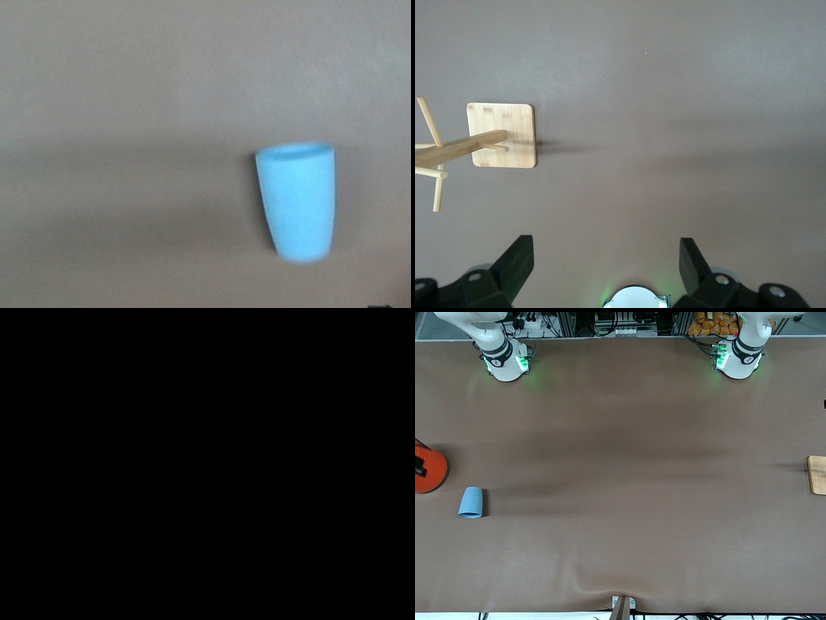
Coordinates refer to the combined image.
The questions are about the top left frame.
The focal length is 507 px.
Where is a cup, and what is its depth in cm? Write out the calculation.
Position in the image: (296, 201)
Edge pixels: (294, 144), (294, 261)
Span in pixels = 261 - 144 = 117 px
Real span ≈ 12.1 cm
Distance = focal length * real span / span in pixels = 507 * 12.1 / 117 = 52.4 cm
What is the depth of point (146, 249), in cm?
54.7
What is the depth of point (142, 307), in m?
0.55
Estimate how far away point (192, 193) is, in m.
0.54
